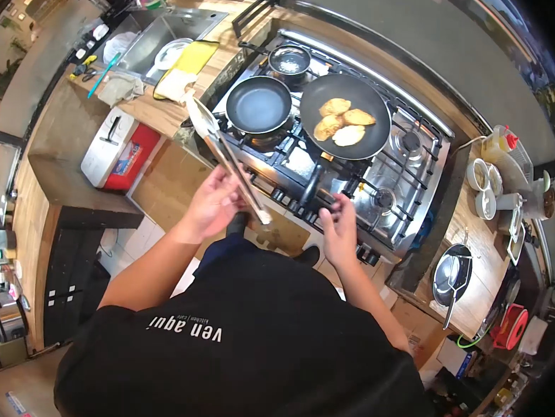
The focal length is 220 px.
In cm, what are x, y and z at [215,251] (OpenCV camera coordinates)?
(-20.8, 14.8, 71.8)

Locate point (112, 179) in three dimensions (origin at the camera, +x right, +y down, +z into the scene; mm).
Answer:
(-1202, -213, 1262)

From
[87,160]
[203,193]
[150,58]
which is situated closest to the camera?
[203,193]

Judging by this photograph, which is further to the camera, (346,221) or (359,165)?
(359,165)

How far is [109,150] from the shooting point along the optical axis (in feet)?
3.697

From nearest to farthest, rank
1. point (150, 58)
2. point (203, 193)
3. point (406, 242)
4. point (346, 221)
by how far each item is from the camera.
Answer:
point (203, 193)
point (346, 221)
point (406, 242)
point (150, 58)

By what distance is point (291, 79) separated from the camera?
65.8 cm

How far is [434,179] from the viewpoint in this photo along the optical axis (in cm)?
60.9

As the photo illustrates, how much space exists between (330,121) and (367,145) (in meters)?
0.128

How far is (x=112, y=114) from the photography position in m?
1.145

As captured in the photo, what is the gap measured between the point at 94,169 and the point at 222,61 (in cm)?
124.7

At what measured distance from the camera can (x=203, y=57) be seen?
612 mm

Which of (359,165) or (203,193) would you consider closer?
(203,193)

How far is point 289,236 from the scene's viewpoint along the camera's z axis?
55.86 inches

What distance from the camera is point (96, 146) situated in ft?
3.748

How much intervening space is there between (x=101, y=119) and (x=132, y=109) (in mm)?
1203

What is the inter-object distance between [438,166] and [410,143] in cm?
14.0

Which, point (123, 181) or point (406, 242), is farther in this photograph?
point (123, 181)

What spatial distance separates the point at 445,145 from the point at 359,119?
371 mm

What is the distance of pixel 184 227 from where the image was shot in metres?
0.379

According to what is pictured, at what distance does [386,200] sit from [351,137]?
0.211 meters

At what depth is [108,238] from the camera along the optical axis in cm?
129.8

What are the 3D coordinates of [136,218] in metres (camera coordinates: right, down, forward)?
(-1.076, 0.083, 1.431)
